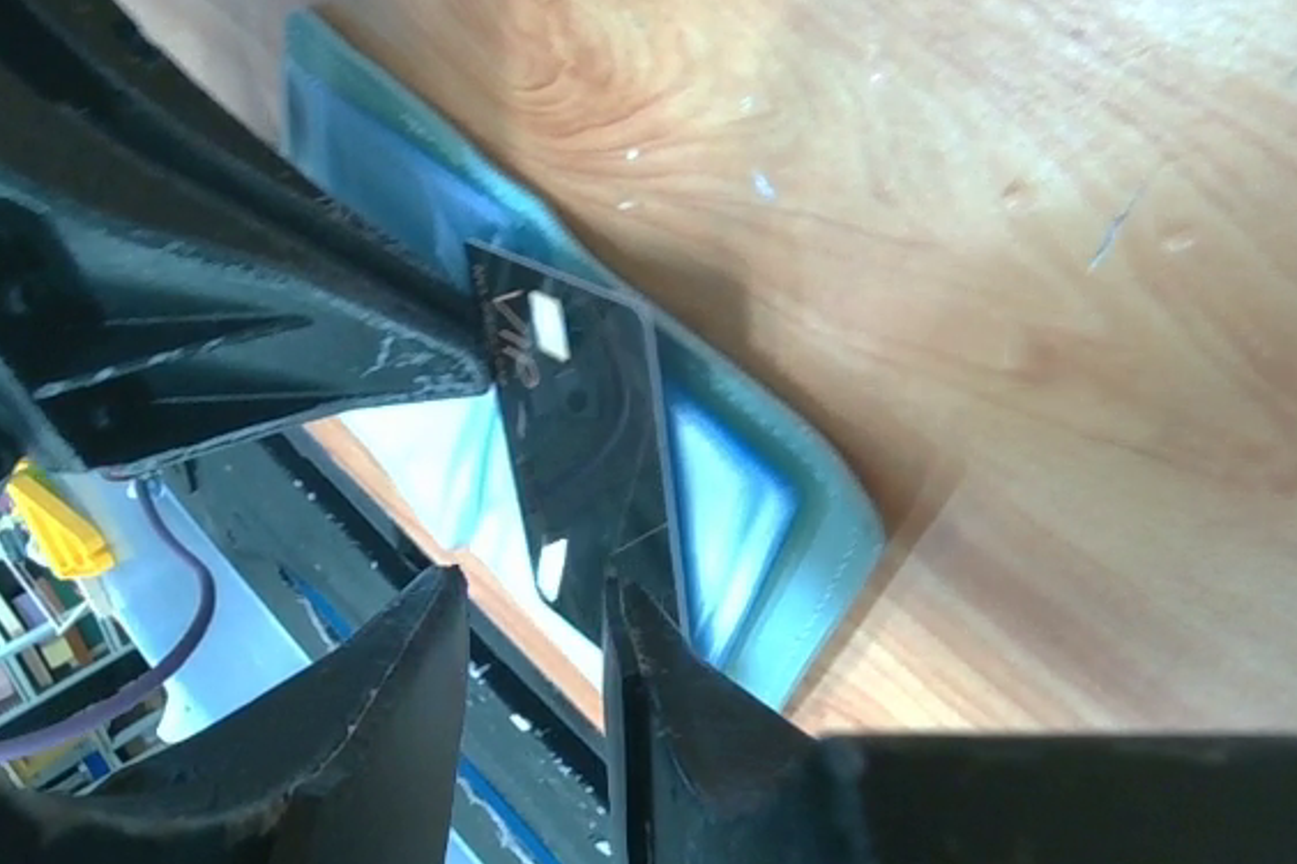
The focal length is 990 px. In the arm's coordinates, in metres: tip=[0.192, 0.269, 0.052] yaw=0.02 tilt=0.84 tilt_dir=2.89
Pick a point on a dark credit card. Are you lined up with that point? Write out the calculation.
Dark credit card: pixel (570, 335)
Spot straight below the gripper: (671, 502)
Gap right in the image ≈ -0.025 m
Gap up in the image ≈ 0.022 m
Image right, in the arm's axes = (cos(yaw), sin(yaw)) = (cos(0.02), sin(0.02)) = (1.000, 0.020)
Image up, in the arm's axes = (-sin(yaw), cos(yaw)) = (-0.020, 1.000)
Move = gap right × image right + gap up × image up = -0.025 × (1.000, 0.020) + 0.022 × (-0.020, 1.000) = (-0.025, 0.021) m
Goal = tip + move = (0.192, 0.269) + (-0.025, 0.021) = (0.167, 0.290) m
Length of the move = √((-0.025)² + 0.021²) = 0.033 m
Lined up (within 0.02 m)? 0.033 ≥ 0.02, so no
